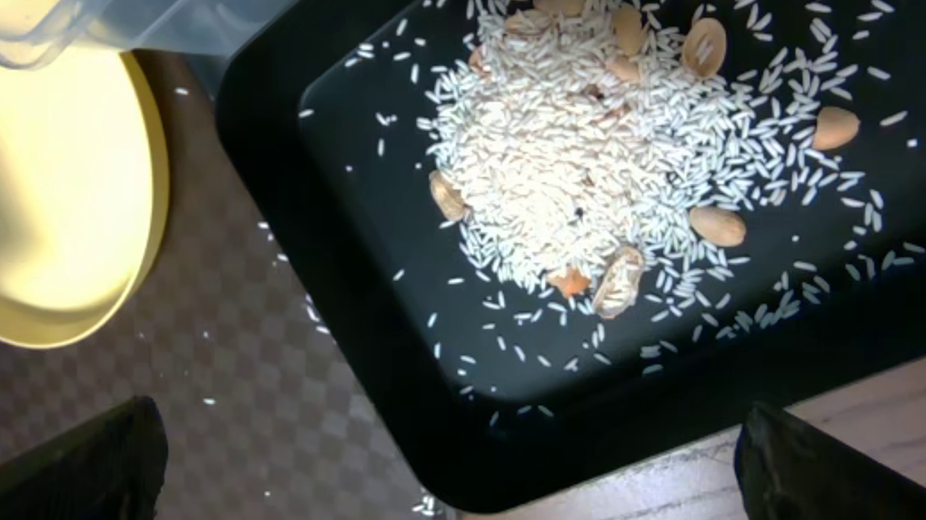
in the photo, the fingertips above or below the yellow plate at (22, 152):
below
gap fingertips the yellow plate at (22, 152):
30.7 cm
